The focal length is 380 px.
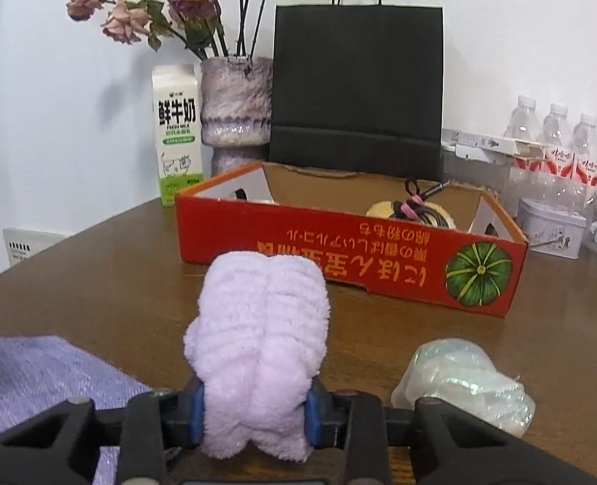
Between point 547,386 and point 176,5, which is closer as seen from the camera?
point 547,386

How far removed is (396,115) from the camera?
19.92 inches

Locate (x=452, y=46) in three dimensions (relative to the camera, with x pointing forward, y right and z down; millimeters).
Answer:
(546, 264, -333)

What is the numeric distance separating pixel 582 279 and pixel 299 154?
441mm

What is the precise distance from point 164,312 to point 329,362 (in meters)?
0.138

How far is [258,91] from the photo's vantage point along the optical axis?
0.557 meters

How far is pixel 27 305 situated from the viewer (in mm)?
281

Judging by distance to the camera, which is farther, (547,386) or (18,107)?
(18,107)

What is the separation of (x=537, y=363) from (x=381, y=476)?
0.254 m

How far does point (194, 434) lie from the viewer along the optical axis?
85 millimetres

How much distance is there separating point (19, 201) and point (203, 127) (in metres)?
0.769

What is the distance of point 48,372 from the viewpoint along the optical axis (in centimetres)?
16.7

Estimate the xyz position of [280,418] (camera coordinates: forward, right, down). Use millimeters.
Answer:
(107, -5, 53)

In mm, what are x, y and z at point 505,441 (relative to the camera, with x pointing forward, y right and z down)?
(65, 46, 40)

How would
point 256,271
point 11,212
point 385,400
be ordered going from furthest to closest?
1. point 11,212
2. point 385,400
3. point 256,271

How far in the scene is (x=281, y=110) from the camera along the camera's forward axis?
1.819ft

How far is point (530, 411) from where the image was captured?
0.434ft

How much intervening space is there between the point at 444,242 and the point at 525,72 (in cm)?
45.8

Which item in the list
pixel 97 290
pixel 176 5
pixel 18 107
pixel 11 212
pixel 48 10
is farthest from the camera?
pixel 11 212

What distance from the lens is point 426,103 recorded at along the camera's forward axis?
485 millimetres

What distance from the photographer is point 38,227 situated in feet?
3.075

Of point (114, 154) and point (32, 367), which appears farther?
point (114, 154)

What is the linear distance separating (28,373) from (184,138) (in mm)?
473
